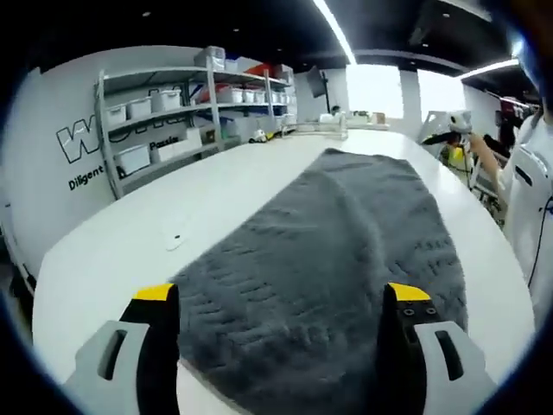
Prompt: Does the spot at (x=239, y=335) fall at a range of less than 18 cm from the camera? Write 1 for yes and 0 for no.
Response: 1

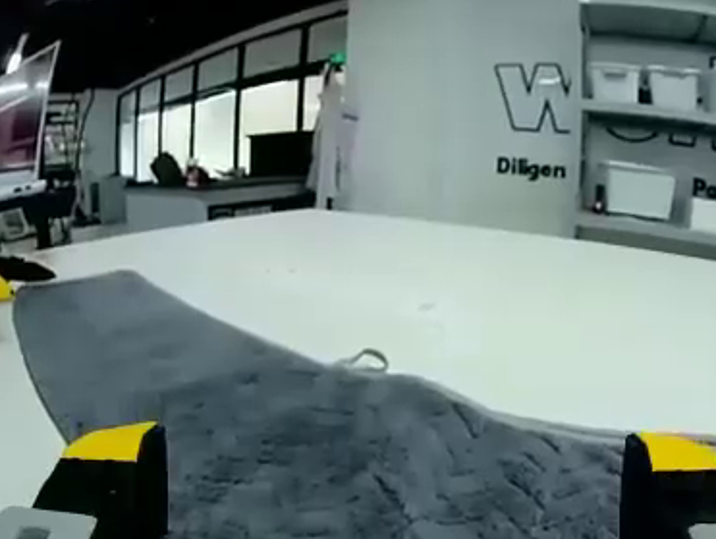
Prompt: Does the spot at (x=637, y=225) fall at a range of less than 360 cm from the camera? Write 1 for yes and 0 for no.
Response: 1

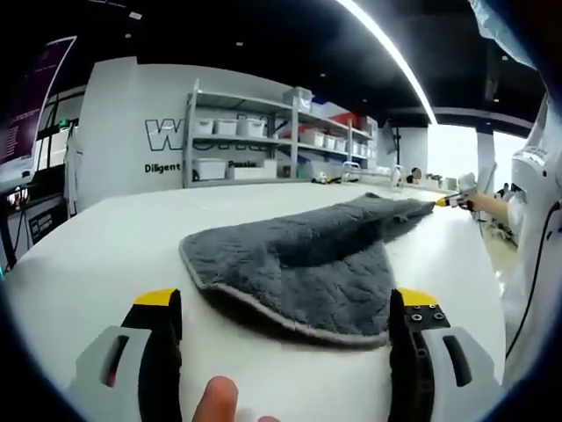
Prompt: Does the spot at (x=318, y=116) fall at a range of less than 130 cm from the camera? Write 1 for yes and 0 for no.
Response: 0

